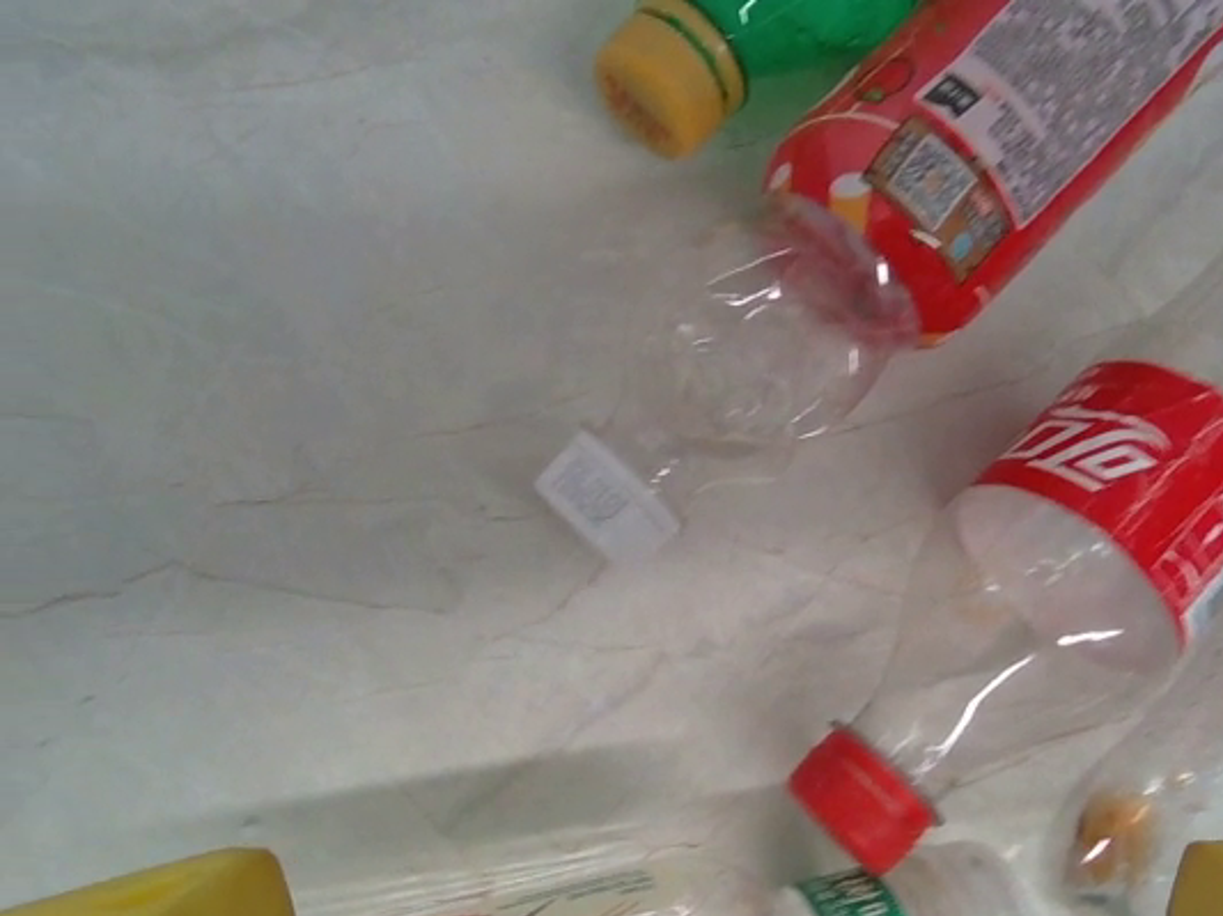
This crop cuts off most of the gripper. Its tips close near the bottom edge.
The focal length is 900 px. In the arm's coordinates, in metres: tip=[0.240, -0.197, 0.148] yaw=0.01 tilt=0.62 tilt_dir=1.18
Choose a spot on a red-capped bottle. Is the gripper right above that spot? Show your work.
Red-capped bottle: pixel (1100, 563)
Going straight down, the gripper lands at: (581, 759)
Gap right in the picture ≈ 0.099 m
Gap up in the picture ≈ 0.043 m
Picture right, in the arm's axes = (cos(yaw), sin(yaw)) = (cos(0.01), sin(0.01)) = (1.000, 0.010)
Picture up, in the arm's axes = (-sin(yaw), cos(yaw)) = (-0.010, 1.000)
Move = gap right · picture right + gap up · picture up = 0.099 · (1.000, 0.010) + 0.043 · (-0.010, 1.000) = (0.099, 0.044) m
Target = tip + move = (0.240, -0.197) + (0.099, 0.044) = (0.339, -0.153) m
Distance to move = √(0.099² + 0.044²) = 0.108 m
Lined up (within 0.02 m)? 0.108 ≥ 0.02, so no
